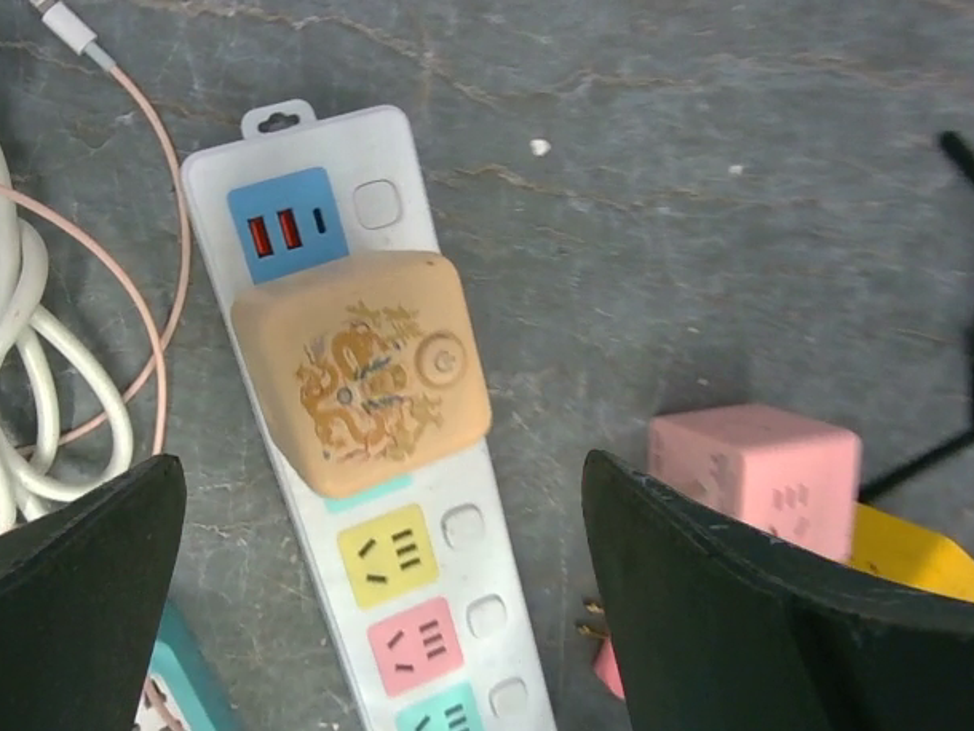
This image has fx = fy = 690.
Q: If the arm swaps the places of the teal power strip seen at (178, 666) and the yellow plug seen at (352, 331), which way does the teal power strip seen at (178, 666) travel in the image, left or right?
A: right
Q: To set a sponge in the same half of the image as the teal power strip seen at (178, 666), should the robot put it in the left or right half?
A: left
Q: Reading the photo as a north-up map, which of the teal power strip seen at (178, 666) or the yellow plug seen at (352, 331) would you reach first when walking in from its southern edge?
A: the teal power strip
